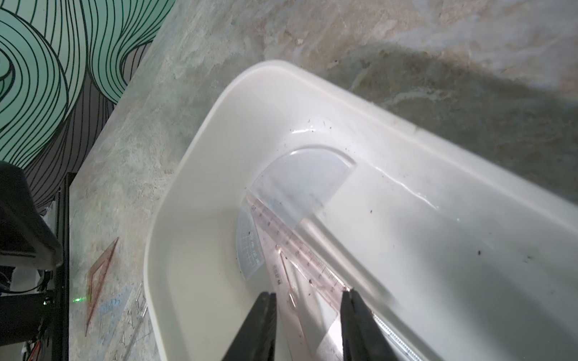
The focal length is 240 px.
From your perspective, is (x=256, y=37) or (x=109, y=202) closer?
(x=256, y=37)

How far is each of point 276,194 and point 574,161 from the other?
0.547ft

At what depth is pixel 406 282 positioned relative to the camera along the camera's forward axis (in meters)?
0.129

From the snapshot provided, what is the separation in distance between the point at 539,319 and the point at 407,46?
15.3 centimetres

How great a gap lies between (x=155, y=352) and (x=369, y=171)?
273 millimetres

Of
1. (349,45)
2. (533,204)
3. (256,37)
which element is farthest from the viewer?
(256,37)

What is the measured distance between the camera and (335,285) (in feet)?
0.494

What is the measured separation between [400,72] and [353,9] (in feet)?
0.243

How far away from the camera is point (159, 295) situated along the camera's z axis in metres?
0.165

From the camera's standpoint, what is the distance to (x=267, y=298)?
0.093m

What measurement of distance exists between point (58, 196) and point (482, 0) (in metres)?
0.843

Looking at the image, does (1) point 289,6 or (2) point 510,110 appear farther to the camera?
(1) point 289,6

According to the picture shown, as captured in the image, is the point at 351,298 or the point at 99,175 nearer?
the point at 351,298

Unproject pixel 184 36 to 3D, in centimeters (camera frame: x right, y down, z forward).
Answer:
(-17.2, -22.5, 40.0)

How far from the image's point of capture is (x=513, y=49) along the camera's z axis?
0.118 metres

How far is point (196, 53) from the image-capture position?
1.177 feet

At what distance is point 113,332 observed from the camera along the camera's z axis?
0.322m

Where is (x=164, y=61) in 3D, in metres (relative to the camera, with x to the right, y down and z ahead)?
(-0.221, -0.200, 0.436)

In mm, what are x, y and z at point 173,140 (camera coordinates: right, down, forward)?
(-160, -54, 348)

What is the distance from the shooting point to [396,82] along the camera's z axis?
0.155 metres

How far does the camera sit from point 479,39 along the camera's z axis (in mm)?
129

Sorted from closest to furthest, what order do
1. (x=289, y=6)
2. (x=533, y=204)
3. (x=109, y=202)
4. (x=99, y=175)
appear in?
(x=533, y=204), (x=289, y=6), (x=109, y=202), (x=99, y=175)

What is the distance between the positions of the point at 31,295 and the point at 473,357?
61.1 cm
